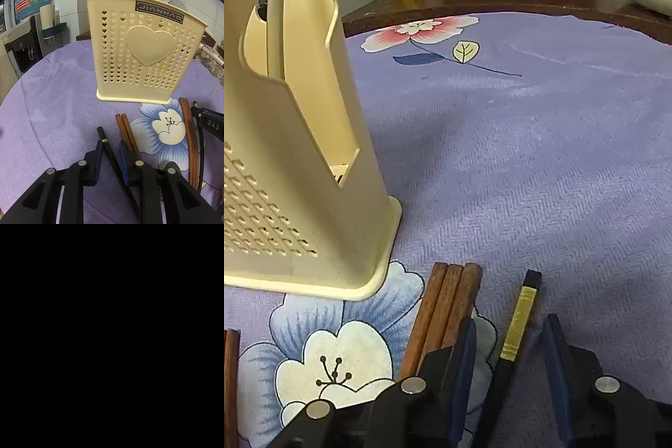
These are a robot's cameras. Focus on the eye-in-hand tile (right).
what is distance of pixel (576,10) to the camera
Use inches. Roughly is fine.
16 in.
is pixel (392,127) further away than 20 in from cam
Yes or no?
No.
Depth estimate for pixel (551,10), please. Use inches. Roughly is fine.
17 in.
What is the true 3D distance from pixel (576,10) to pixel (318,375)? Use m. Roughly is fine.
0.56 m.
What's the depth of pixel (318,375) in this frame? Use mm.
125 mm.
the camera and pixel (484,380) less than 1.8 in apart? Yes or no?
No.
